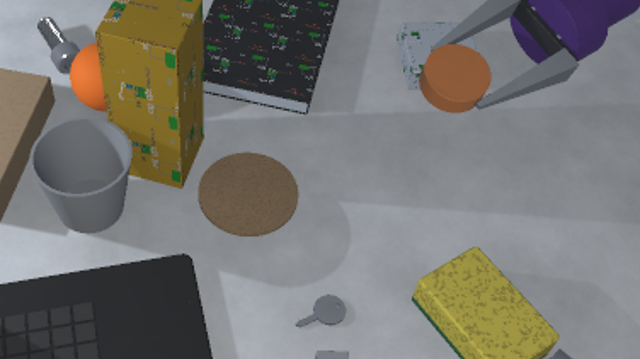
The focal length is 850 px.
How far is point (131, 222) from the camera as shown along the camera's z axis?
78.4 centimetres

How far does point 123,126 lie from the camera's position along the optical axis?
755 millimetres

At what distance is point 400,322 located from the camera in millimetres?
753

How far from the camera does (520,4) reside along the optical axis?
76.8 cm

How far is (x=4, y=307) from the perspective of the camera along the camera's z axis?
70.5 cm

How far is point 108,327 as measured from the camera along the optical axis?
0.705 meters

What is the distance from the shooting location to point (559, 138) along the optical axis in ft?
2.954

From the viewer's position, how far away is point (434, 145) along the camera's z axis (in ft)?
2.880

